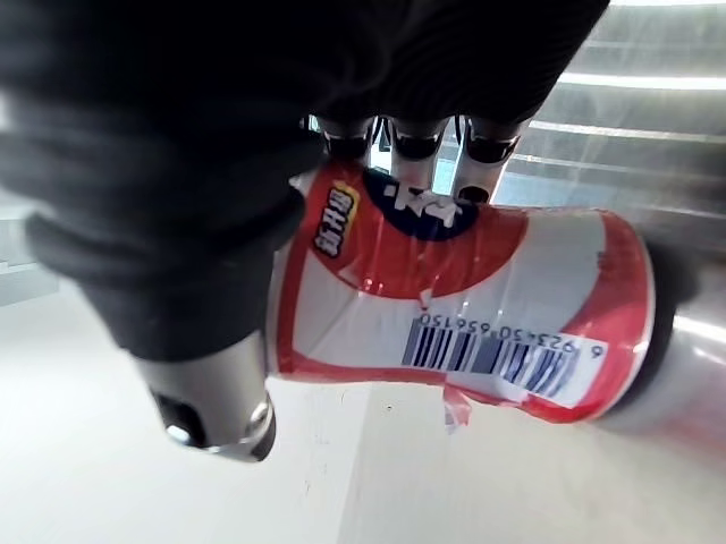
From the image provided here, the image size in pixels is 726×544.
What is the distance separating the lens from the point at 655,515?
0.531 feet

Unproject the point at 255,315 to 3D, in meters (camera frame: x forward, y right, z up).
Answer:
(0.069, -0.020, -0.006)

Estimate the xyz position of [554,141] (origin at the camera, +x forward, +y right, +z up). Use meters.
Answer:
(0.214, 0.125, 0.090)

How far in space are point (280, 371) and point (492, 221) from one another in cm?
7.1

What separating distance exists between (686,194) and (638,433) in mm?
121

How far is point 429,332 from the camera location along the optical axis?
90 mm

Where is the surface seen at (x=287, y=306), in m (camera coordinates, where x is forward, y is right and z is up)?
(0.086, -0.017, -0.005)

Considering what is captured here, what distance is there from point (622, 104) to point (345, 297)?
0.201 m

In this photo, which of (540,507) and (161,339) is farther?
(540,507)

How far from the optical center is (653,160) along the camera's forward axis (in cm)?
18.0

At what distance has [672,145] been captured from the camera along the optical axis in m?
0.173

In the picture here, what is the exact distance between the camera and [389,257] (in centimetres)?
8.8

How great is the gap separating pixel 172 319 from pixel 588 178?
23.6 cm

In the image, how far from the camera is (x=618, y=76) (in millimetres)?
179

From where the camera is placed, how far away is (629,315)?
0.089 m

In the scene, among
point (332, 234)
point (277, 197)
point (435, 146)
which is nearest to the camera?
point (277, 197)

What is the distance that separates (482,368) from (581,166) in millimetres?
179

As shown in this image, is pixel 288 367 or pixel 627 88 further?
pixel 627 88

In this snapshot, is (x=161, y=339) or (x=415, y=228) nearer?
(x=161, y=339)

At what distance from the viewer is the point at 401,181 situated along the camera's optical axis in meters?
0.094

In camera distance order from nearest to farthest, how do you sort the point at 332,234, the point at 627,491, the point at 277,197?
the point at 277,197
the point at 332,234
the point at 627,491

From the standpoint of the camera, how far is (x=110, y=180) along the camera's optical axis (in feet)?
0.146

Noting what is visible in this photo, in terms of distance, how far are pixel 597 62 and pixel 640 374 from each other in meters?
0.166
